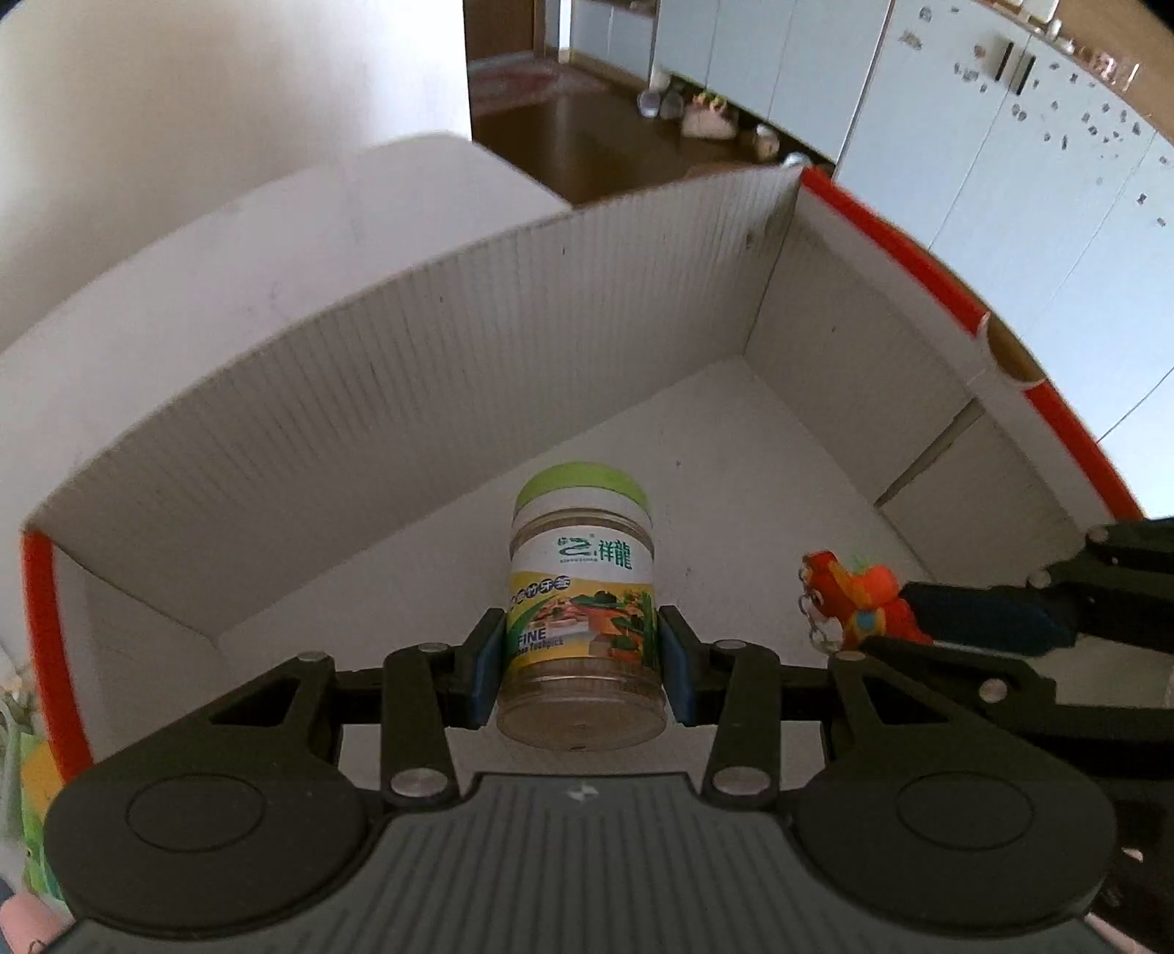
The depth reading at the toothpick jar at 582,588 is 13cm.
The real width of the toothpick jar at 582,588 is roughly 4cm.
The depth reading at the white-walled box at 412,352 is 14cm.
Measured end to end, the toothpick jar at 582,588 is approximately 8cm.
